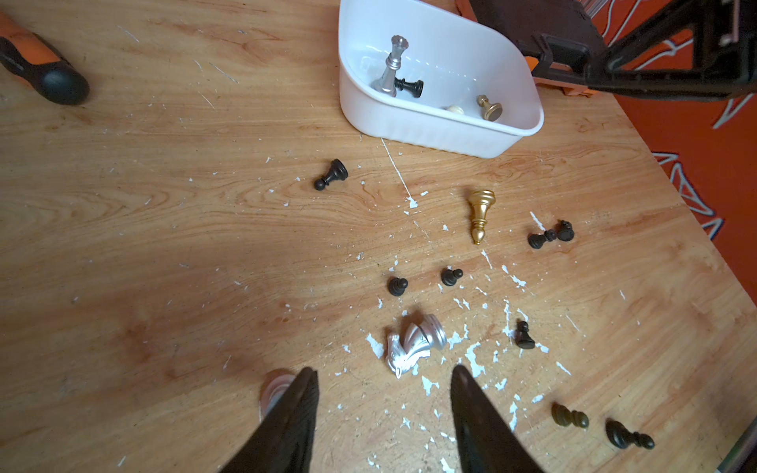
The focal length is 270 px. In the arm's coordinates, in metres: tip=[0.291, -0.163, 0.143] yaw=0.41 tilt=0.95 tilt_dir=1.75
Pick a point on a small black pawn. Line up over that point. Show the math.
Small black pawn: at (621, 437)
Spot straight below the gripper: (331, 370)
Error right in the image ≈ 0.277 m
Error up in the image ≈ -0.055 m
Image right, in the arm's axes = (cos(yaw), sin(yaw)) = (cos(0.41), sin(0.41)) = (0.917, 0.399)
Image up, in the arm's axes = (-sin(yaw), cos(yaw)) = (-0.399, 0.917)
Move = error right * image right + error up * image up = 0.277 * (0.917, 0.399) + (-0.055) * (-0.399, 0.917) = (0.276, 0.060) m
New position = tip + move = (0.291, -0.163) + (0.276, 0.060) = (0.567, -0.103) m
Distance to move = sqrt(0.276^2 + 0.060^2) = 0.282 m
Lined up to begin with (within 0.02 m)? 0.282 >= 0.02, so no
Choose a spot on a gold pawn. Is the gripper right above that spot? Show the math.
Gold pawn: at (482, 199)
Spot straight below the gripper: (331, 370)
Error right in the image ≈ 0.148 m
Error up in the image ≈ 0.157 m
Image right, in the arm's axes = (cos(yaw), sin(yaw)) = (cos(0.41), sin(0.41)) = (0.917, 0.399)
Image up, in the arm's axes = (-sin(yaw), cos(yaw)) = (-0.399, 0.917)
Move = error right * image right + error up * image up = 0.148 * (0.917, 0.399) + 0.157 * (-0.399, 0.917) = (0.073, 0.203) m
New position = tip + move = (0.291, -0.163) + (0.073, 0.203) = (0.364, 0.040) m
Distance to move = sqrt(0.073^2 + 0.203^2) = 0.216 m
Lined up (within 0.02 m)? 0.216 >= 0.02, so no
